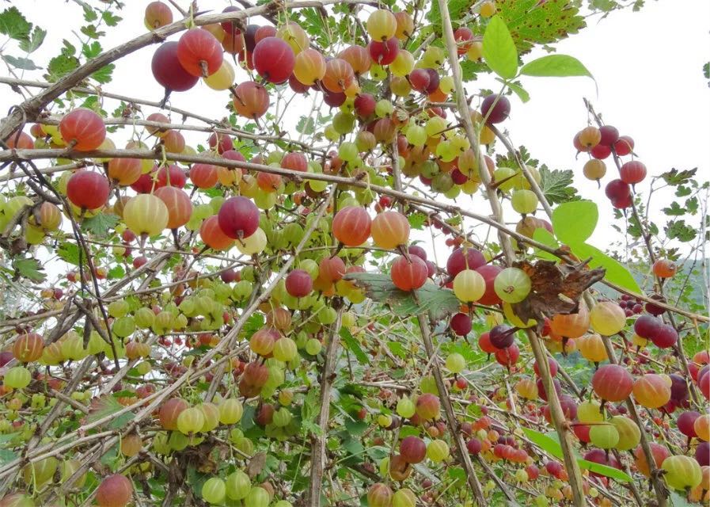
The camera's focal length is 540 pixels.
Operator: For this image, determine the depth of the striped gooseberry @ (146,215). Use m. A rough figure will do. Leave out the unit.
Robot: 0.18
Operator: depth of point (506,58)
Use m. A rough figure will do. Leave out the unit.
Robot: 0.18
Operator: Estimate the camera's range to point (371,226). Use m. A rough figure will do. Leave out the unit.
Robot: 0.20
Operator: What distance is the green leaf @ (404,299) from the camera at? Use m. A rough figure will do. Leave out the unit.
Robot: 0.20
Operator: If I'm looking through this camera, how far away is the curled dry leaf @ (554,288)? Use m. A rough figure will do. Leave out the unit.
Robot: 0.16
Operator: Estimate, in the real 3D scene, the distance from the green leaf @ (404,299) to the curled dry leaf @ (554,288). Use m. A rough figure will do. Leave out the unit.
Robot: 0.06
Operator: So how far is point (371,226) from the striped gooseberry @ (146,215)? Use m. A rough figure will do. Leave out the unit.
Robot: 0.08
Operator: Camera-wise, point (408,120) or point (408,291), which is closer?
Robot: point (408,291)
